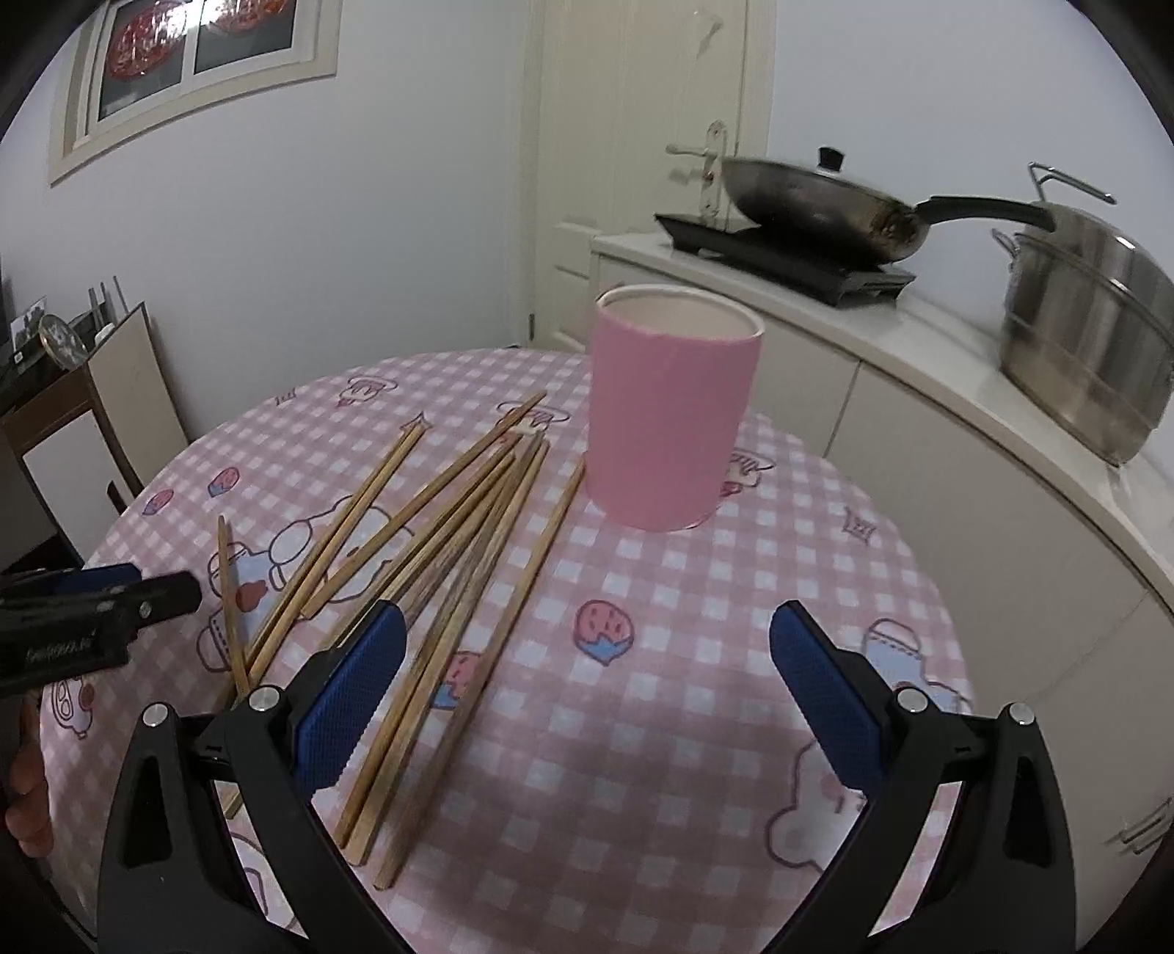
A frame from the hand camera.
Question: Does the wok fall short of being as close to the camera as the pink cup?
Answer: yes

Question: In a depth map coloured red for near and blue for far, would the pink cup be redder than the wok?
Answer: yes

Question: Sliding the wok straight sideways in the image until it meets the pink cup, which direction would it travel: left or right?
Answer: left

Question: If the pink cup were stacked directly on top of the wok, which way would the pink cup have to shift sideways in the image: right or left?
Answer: right

